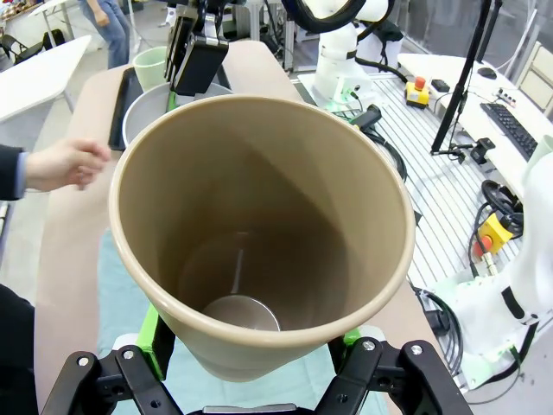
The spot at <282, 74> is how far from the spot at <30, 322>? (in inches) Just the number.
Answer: 31.9
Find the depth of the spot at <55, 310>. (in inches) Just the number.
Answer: 15.9
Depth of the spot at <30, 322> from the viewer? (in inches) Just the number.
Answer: 15.7
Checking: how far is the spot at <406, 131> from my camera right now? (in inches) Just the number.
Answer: 34.8
